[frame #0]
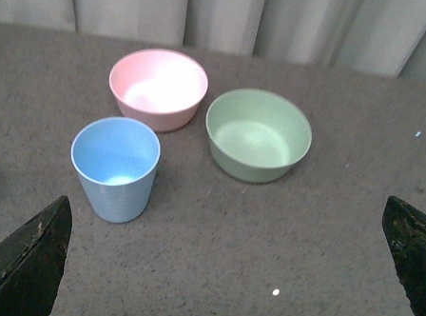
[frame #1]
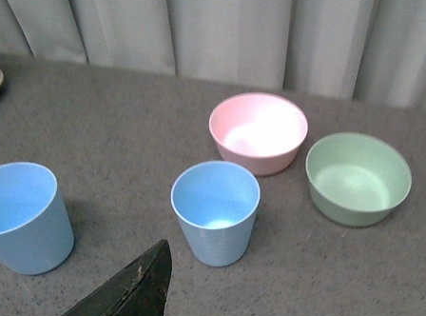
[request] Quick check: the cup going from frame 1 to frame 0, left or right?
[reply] left
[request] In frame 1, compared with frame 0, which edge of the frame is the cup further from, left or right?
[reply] left
